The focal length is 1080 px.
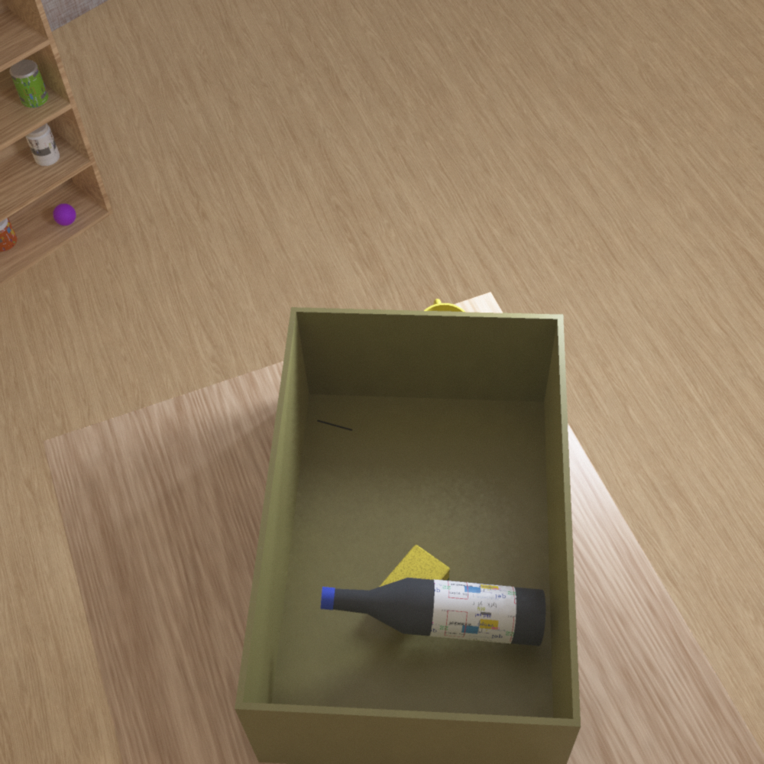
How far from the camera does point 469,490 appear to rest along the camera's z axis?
166.0 cm

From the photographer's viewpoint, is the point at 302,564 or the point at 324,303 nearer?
the point at 302,564

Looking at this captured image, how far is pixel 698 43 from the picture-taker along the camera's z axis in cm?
368.7

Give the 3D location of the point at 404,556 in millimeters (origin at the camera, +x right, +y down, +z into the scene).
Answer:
(33, 259, 1601)

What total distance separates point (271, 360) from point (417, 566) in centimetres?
151.0

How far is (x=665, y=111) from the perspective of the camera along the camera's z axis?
350.1cm

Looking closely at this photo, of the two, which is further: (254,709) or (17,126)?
(17,126)

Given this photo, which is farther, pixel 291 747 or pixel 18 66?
pixel 18 66

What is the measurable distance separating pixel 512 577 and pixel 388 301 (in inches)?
63.26

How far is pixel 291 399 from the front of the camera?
1577mm

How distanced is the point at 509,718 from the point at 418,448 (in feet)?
1.809

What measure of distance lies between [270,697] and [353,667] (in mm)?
121

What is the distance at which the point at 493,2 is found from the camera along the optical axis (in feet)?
12.646

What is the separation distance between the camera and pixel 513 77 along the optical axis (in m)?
3.620

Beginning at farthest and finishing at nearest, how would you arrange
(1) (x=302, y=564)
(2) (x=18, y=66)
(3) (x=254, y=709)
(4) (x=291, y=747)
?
(2) (x=18, y=66) > (1) (x=302, y=564) > (4) (x=291, y=747) > (3) (x=254, y=709)

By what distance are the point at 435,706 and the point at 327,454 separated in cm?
43.2

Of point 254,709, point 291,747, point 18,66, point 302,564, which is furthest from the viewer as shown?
point 18,66

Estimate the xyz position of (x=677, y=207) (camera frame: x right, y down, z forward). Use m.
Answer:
(0.891, -0.527, 3.258)

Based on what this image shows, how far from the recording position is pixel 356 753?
1378 mm

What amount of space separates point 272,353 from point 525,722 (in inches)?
73.92

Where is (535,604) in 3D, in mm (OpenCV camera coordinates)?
(205, 299, 1449)

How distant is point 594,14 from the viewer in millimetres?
3798

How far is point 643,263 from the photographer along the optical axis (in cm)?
313.6
